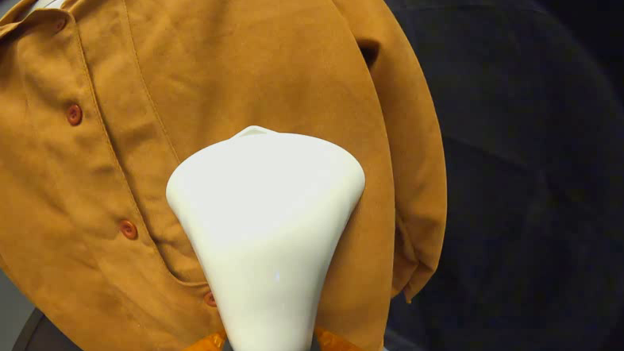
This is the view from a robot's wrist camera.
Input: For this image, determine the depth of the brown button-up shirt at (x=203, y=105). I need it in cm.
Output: About 13.8 cm.
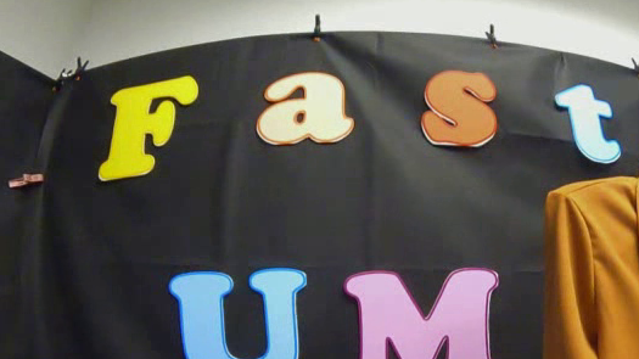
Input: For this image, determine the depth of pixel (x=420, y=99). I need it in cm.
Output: About 100.3 cm.
